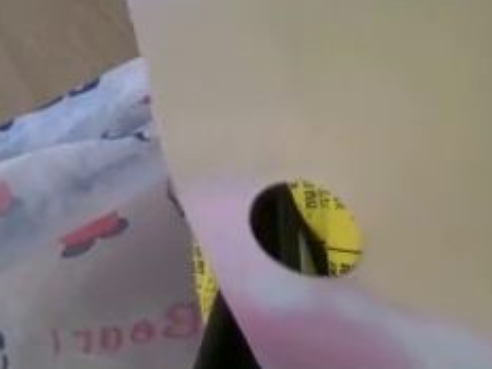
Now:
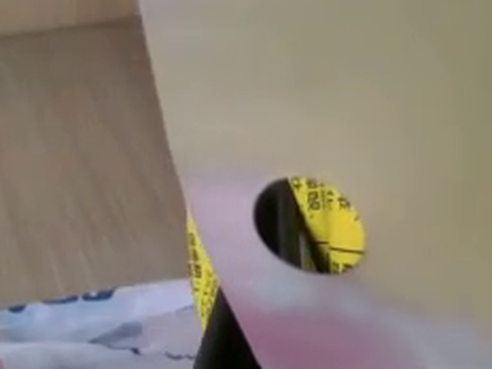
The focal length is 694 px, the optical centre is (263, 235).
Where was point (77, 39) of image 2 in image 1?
out of view
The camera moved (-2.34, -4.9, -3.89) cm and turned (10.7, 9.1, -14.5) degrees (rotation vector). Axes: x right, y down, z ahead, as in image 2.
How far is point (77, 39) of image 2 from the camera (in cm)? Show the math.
Same point in image 1: out of view, so can't triangulate
Depth by eye ≈ 47.9 cm
